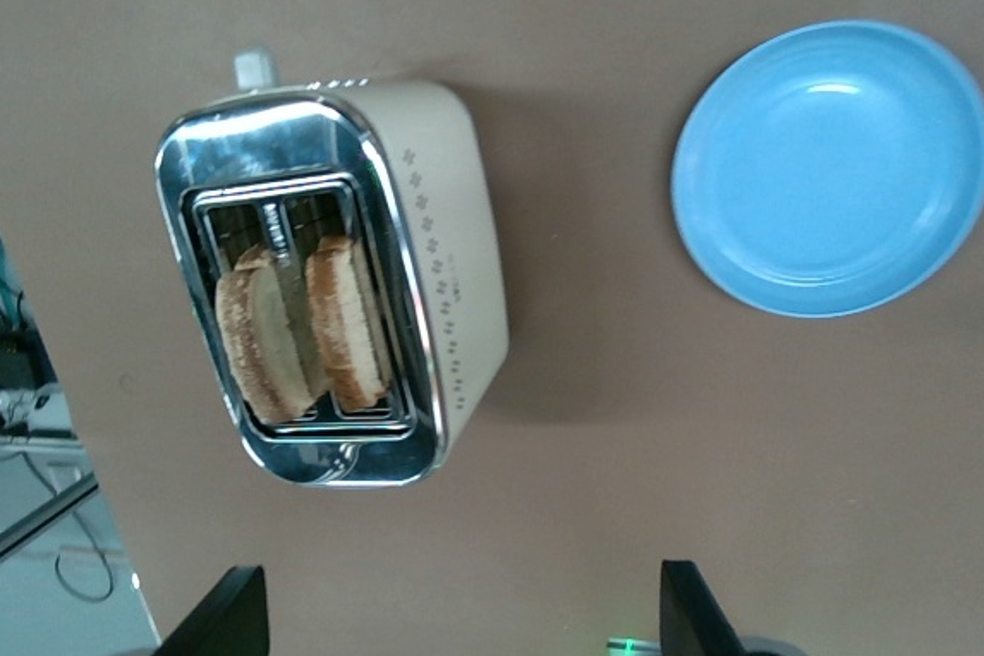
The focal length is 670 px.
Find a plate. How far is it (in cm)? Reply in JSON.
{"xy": [835, 157], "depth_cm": 45.6}
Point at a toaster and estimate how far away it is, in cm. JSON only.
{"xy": [277, 169], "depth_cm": 36.2}
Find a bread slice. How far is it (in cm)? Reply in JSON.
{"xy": [346, 323], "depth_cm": 35.2}
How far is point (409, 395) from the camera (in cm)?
40.1
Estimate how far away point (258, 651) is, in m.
0.143
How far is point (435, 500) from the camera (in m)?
0.657
